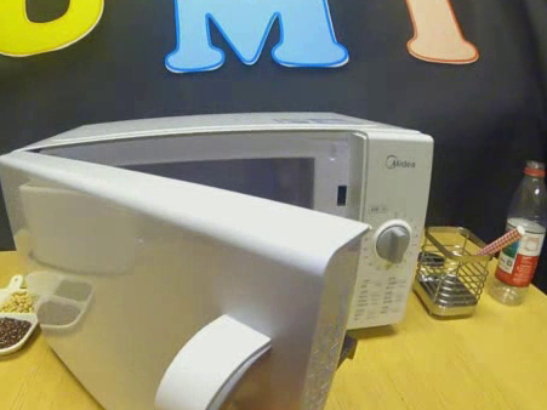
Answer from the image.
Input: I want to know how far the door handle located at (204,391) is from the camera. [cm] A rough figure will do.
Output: Roughly 11 centimetres.
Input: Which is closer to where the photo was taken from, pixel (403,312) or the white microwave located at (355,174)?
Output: Should be the white microwave located at (355,174).
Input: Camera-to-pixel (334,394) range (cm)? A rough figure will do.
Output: Close to 33 centimetres.
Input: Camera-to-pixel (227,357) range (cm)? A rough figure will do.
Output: The depth is 11 centimetres.
